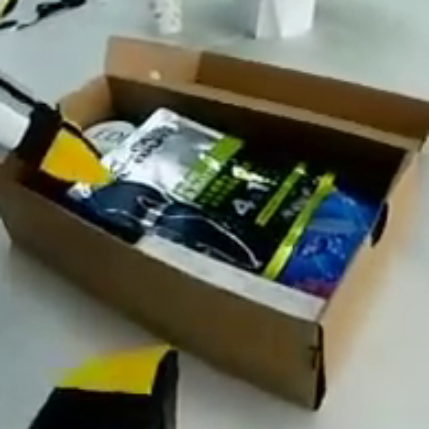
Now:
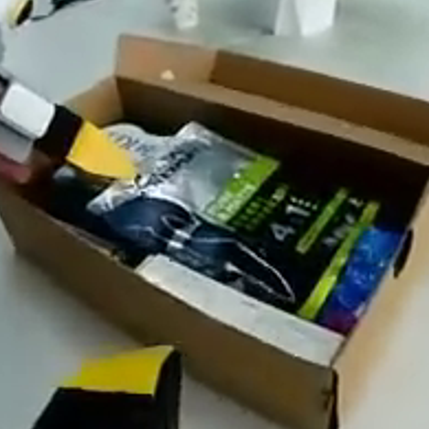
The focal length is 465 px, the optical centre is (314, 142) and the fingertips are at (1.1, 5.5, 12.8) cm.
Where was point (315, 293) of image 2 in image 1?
[274, 260]
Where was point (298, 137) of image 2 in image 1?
[277, 125]
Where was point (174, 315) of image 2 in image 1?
[173, 286]
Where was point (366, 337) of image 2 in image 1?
[345, 302]
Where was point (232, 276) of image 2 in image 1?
[201, 248]
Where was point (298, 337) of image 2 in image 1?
[284, 300]
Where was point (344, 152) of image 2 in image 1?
[320, 139]
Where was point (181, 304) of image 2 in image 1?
[180, 274]
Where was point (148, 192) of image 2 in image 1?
[123, 177]
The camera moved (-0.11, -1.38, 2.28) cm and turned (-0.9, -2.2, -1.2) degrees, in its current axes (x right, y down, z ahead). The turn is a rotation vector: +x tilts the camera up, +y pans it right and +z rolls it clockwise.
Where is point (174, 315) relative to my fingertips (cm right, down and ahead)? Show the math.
Match in image 1: (173, 286)
Lens distortion: too large to triangulate
Estimated depth ≈ 20.9 cm
Right of the camera ≈ -6.8 cm
Down from the camera ≈ 8.5 cm
Offset = (right, down, depth) - fingertips = (-6.8, 8.5, 20.9) - (1.1, 5.5, 12.8) = (-7.9, 3.0, 8.1) cm
If I closed now, would that point be between the fingertips? no
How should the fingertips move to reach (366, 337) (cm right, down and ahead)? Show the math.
Match in image 1: (345, 302)
Lens distortion: too large to triangulate
Estimated depth ≈ 20.6 cm
Right of the camera ≈ 2.5 cm
Down from the camera ≈ 9.3 cm
Offset = (right, down, depth) - fingertips = (2.5, 9.3, 20.6) - (1.1, 5.5, 12.8) = (1.4, 3.8, 7.8) cm
If I closed now, would that point be between the fingertips? no
